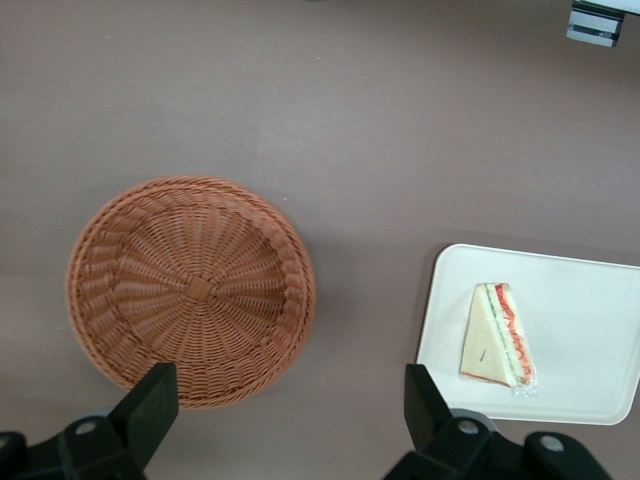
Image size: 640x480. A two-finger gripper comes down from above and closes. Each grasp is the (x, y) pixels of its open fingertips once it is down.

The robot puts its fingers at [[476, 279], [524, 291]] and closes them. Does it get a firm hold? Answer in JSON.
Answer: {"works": false, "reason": "slips"}

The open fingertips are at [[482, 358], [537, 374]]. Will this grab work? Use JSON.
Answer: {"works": true}

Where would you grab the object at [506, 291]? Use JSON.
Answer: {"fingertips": [[492, 390], [537, 357]]}

